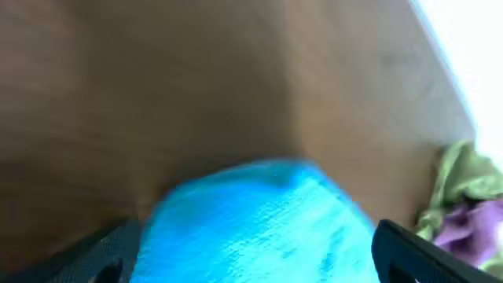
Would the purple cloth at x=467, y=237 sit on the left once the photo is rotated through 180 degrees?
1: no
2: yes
2
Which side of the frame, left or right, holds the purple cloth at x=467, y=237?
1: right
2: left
1
